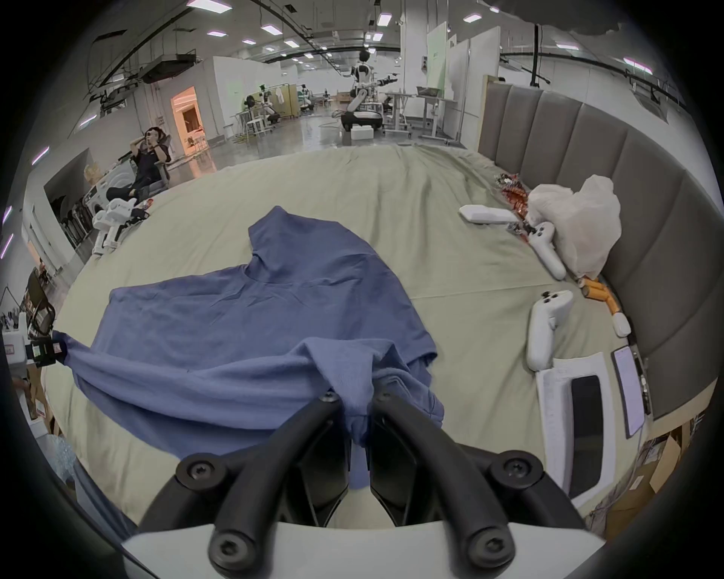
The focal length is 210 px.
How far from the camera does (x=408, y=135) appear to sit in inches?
110.18

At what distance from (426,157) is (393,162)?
0.137 metres

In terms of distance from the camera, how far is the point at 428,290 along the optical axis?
0.901ft

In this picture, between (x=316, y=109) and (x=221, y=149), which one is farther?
(x=316, y=109)

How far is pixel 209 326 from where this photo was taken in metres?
0.244

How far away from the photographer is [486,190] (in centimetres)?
45.4

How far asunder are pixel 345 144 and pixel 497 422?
326.2 cm

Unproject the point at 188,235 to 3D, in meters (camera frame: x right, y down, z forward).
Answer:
(-0.425, -0.135, 0.400)

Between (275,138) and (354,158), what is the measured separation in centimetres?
411.8

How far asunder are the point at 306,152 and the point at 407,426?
920 mm

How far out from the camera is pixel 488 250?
32.3cm

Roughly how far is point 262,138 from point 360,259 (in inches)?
198.42

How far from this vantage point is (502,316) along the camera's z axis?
245mm

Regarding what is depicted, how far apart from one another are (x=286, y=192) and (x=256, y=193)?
0.094m

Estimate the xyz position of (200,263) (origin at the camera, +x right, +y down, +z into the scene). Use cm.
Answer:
(-30.5, -5.1, 32.9)

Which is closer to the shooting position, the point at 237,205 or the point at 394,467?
the point at 394,467

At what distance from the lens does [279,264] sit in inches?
11.55

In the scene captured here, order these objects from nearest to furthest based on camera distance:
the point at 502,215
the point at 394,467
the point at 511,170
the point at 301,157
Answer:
the point at 394,467 → the point at 502,215 → the point at 511,170 → the point at 301,157

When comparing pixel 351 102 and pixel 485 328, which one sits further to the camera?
pixel 351 102

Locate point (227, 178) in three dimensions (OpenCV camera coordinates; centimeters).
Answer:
(-50.3, -41.5, 62.7)

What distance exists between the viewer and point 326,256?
309mm

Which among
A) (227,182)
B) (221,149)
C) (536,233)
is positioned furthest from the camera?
(221,149)

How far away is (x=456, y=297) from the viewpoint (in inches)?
10.45
